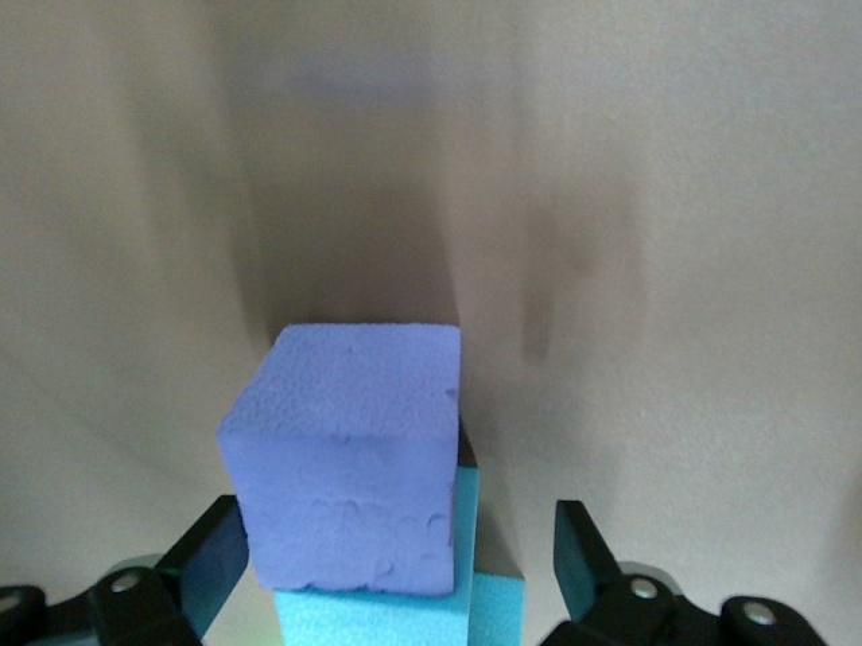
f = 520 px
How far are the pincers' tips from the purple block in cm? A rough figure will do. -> 6 centimeters
